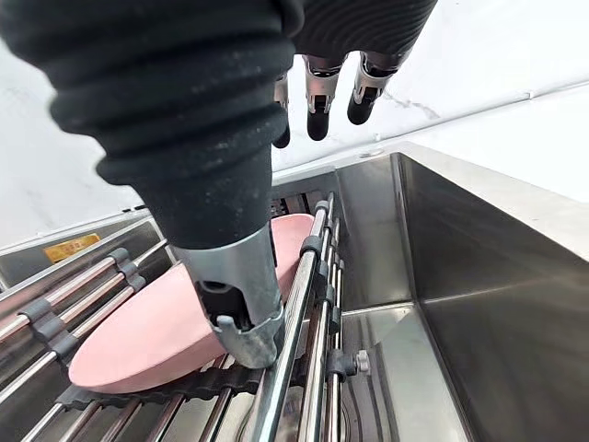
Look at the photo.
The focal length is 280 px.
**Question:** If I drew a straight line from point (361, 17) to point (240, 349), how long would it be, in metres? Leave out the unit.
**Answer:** 0.098

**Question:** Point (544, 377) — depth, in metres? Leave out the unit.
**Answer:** 0.106

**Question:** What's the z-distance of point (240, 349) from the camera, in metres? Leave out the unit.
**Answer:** 0.078

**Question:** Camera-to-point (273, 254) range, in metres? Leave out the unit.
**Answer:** 0.070

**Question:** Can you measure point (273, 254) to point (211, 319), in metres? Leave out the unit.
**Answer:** 0.024

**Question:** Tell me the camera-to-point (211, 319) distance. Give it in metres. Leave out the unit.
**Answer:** 0.072

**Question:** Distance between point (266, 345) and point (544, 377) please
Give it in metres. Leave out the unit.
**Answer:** 0.111

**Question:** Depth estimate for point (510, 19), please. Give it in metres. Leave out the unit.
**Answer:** 0.365

